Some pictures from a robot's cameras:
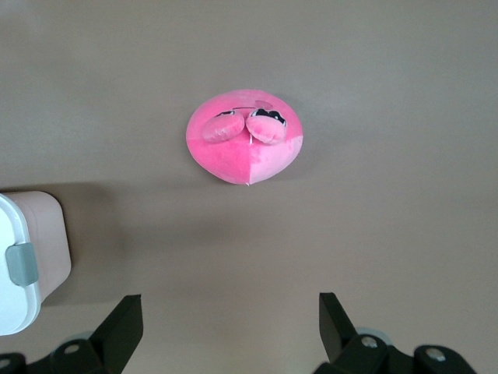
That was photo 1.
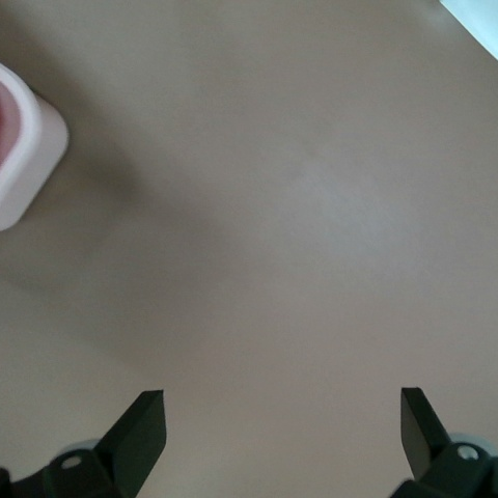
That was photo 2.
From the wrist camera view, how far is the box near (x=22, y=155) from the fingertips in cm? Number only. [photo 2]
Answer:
41.0
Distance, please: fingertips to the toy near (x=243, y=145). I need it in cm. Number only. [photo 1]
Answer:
29.1
